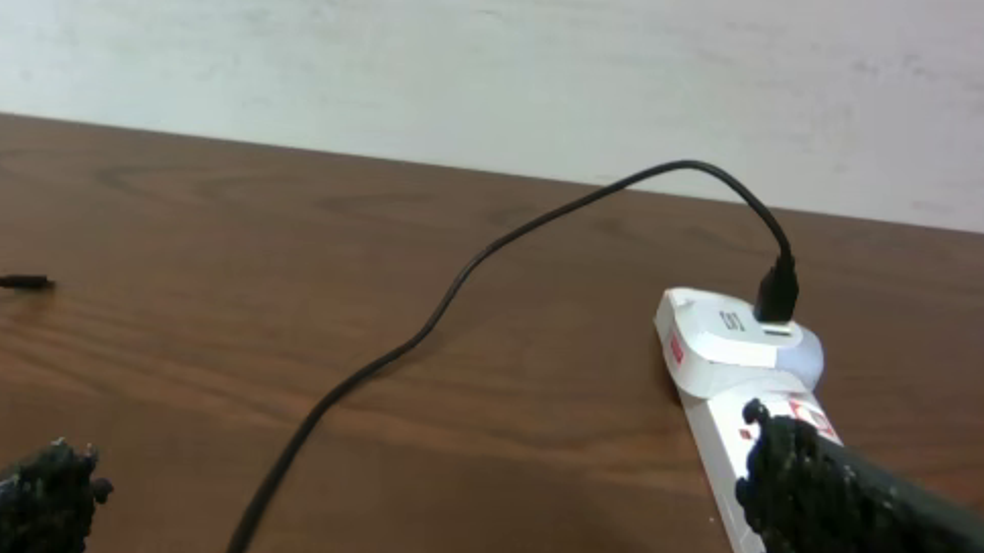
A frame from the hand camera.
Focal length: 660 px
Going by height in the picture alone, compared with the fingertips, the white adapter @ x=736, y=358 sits higher.
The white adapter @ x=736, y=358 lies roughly 0.269 meters from the fingertips.
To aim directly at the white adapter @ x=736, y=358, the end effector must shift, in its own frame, down.
